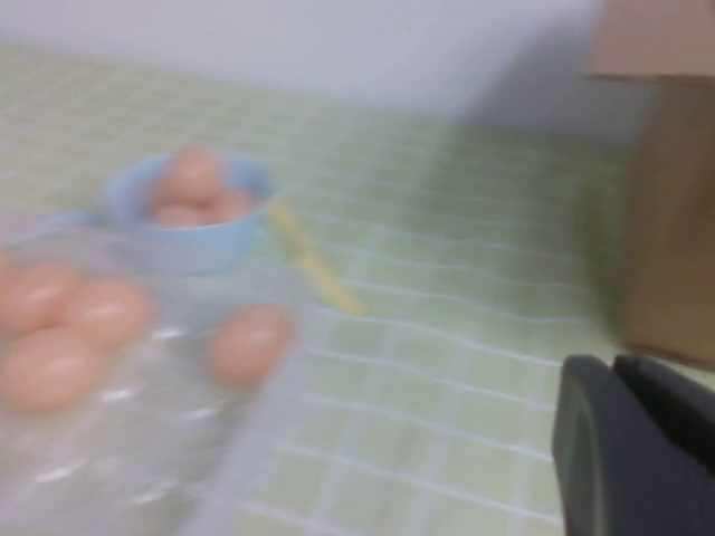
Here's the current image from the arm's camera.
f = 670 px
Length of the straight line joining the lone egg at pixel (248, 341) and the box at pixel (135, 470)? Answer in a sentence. A straight line from the lone egg at pixel (248, 341) to the box at pixel (135, 470) would be 3.5 inches long.
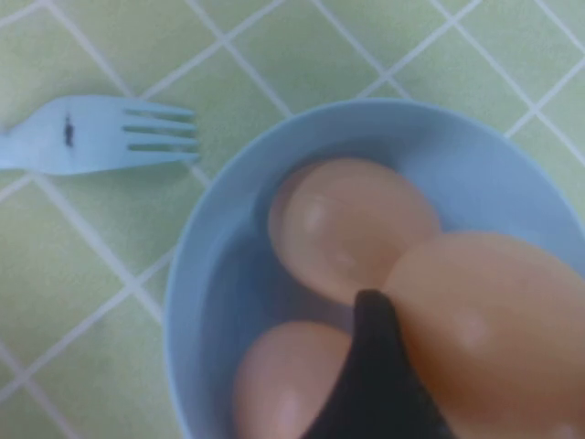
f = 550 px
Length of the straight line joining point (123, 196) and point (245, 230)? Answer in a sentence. A straight line from point (123, 196) to point (245, 230) would be 1.7 inches long.
